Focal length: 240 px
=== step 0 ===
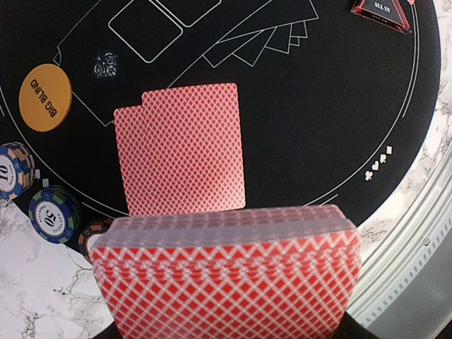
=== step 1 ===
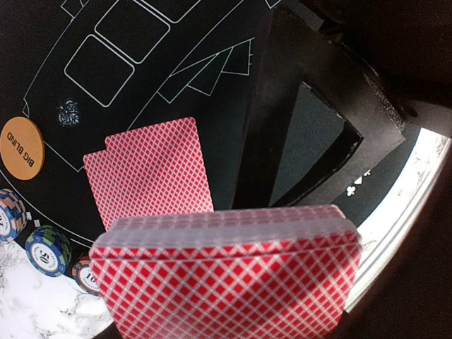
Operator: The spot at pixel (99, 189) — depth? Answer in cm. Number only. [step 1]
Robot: 15.2
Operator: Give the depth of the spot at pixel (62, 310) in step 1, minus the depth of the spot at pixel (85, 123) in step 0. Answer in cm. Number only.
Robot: 4.2
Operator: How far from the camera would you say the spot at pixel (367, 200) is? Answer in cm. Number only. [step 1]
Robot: 18.6
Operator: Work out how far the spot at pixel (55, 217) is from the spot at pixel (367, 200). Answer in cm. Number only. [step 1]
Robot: 26.2
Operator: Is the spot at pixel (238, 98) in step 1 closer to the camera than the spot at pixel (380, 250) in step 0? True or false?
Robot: True.
